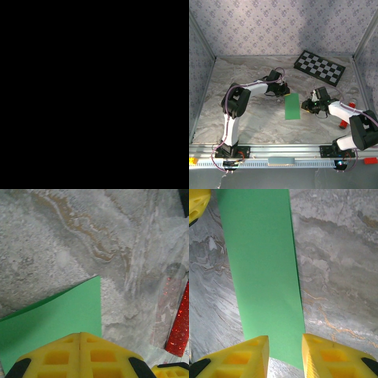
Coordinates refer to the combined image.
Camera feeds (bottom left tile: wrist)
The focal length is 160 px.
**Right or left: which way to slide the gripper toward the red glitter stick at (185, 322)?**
right

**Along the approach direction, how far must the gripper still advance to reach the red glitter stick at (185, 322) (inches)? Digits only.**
9.0

